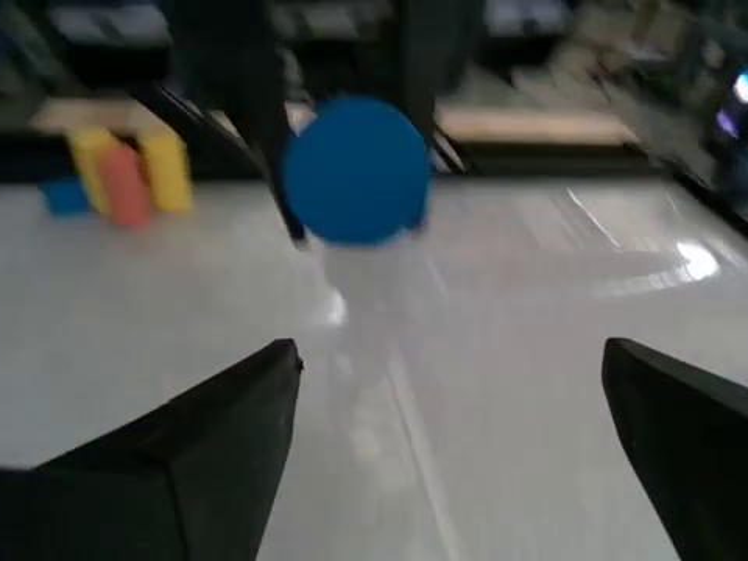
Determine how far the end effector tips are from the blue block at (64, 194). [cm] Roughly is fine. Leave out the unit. 42
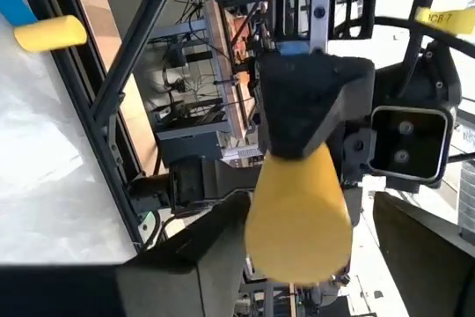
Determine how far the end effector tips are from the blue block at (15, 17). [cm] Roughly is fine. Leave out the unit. 39
